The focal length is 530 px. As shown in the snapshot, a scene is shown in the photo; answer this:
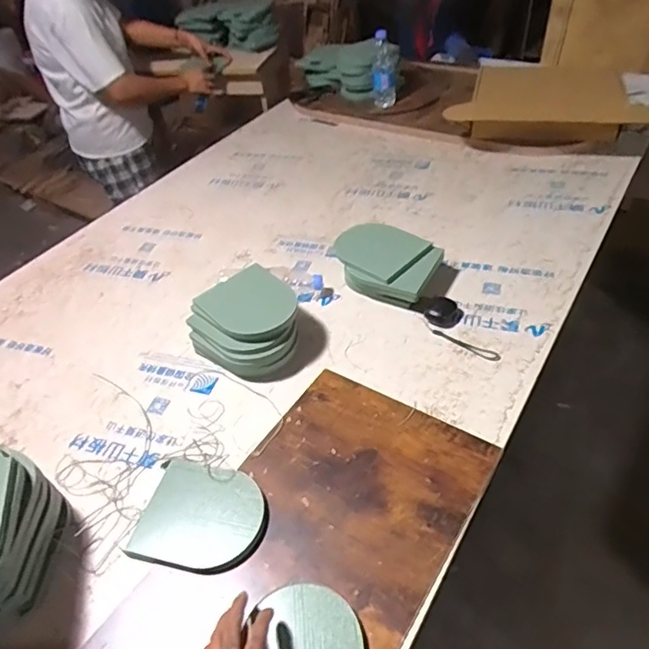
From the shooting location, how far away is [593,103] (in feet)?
4.510

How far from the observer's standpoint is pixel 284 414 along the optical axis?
0.868 meters

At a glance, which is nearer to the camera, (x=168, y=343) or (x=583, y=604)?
(x=168, y=343)

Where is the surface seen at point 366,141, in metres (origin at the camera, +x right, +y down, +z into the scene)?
(0.121, -0.531, 1.522)

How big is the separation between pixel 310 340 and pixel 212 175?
2.281 feet

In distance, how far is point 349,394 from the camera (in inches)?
34.57

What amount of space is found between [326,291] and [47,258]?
66.4 cm

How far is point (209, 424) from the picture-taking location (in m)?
0.860

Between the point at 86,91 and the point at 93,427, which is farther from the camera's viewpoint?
the point at 86,91

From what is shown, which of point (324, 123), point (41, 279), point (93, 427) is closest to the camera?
point (93, 427)

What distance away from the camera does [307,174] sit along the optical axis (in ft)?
4.661

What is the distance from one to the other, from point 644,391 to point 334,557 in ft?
4.636

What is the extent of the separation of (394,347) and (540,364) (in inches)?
9.72

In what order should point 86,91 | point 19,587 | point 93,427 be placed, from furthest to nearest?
1. point 86,91
2. point 93,427
3. point 19,587

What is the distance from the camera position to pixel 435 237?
1163mm

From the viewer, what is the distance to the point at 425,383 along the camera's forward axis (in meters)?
0.889

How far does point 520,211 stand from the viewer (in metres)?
1.210

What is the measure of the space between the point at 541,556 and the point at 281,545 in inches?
40.92

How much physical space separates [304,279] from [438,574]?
2.034 ft

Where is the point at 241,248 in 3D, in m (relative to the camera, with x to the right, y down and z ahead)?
(-0.189, -0.173, 1.202)

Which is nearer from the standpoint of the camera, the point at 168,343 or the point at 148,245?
the point at 168,343

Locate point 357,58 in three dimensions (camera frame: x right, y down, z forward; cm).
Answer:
(10.3, -81.6, 161.4)

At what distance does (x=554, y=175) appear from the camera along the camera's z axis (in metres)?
1.291
